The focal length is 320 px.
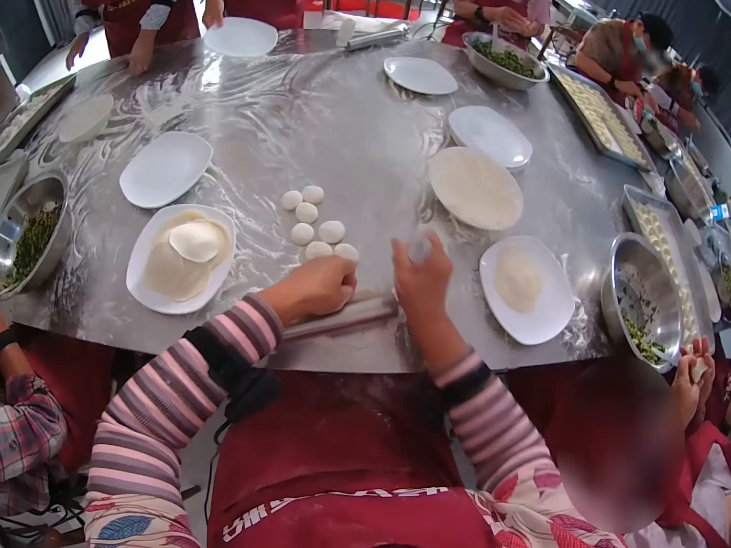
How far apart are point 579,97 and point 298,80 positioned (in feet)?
3.258

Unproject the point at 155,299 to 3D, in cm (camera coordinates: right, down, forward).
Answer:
(-30.1, 3.7, 39.2)

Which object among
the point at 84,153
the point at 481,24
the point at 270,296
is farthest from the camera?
the point at 481,24

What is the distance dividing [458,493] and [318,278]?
0.926 ft

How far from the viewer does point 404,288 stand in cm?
37.1

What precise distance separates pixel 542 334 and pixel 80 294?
0.789 metres

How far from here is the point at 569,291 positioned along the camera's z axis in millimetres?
495

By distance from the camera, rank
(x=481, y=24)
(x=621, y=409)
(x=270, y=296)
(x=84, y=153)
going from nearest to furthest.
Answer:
(x=270, y=296) → (x=621, y=409) → (x=84, y=153) → (x=481, y=24)

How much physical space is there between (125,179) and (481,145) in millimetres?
688

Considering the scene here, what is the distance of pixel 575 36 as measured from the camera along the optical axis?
73.59 inches

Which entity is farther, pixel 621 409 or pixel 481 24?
pixel 481 24

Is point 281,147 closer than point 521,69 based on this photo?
Yes

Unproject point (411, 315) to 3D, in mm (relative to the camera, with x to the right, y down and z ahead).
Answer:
(55, 49, 379)

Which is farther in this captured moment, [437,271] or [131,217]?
[131,217]

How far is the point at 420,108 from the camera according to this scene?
2.161 feet

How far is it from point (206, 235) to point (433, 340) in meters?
0.349

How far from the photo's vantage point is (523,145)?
0.590m

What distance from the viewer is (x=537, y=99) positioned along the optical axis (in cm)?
83.3

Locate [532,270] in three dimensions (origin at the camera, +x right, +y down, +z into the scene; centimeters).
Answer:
(28.7, -0.7, 50.1)

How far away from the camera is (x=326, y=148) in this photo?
0.564 metres

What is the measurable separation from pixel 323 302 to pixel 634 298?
0.696m

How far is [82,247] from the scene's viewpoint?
1.393 feet

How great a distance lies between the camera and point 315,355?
1.401 ft
